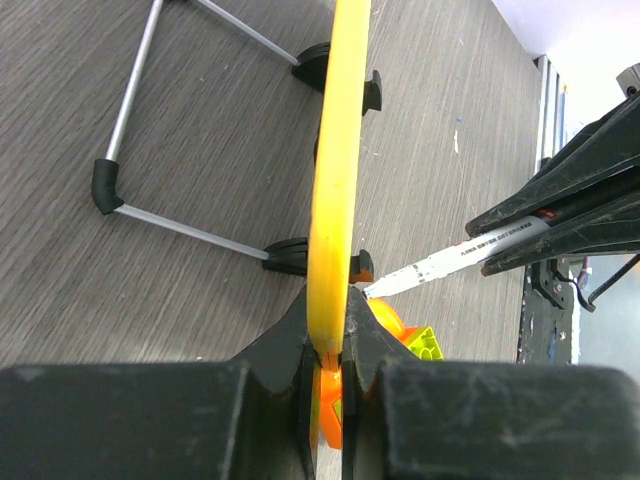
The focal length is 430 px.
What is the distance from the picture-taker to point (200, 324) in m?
0.231

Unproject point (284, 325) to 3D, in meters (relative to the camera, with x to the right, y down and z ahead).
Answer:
(-0.008, 0.020, 0.103)

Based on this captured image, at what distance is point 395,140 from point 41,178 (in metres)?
0.266

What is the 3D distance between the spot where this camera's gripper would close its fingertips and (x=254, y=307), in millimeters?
113

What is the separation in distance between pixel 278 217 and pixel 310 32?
0.520 ft

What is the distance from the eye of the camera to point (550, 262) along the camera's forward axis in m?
0.500

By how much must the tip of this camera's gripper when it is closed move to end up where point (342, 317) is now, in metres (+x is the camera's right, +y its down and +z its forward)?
(0.001, -0.005, -0.070)

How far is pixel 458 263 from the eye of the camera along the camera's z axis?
164 millimetres

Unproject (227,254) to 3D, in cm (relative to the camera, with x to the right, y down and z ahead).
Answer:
(-5.3, 0.8, 25.0)

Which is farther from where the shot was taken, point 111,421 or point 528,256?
point 528,256

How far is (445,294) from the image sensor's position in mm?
371

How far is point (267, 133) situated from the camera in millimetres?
287

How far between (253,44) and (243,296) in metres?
0.173

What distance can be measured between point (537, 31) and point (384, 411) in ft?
2.453

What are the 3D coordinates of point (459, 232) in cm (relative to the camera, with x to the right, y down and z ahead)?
(13.3, -0.7, 40.5)

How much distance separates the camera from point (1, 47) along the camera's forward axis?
0.661 ft

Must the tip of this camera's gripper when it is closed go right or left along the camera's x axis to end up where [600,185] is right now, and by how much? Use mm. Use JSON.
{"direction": "right", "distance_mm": 100}

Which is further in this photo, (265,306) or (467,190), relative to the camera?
(467,190)

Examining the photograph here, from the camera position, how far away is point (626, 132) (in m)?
0.132

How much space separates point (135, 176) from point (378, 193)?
184mm

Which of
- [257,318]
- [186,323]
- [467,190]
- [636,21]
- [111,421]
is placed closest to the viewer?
[111,421]

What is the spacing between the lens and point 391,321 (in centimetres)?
29.5

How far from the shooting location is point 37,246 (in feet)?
0.633

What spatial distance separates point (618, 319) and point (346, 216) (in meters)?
0.710

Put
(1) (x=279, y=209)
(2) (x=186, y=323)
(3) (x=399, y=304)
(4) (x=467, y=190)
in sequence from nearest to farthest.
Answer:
(2) (x=186, y=323) < (1) (x=279, y=209) < (3) (x=399, y=304) < (4) (x=467, y=190)

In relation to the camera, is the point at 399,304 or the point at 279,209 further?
the point at 399,304

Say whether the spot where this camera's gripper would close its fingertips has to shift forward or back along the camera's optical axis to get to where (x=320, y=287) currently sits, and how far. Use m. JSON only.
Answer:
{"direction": "back", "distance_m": 0.073}
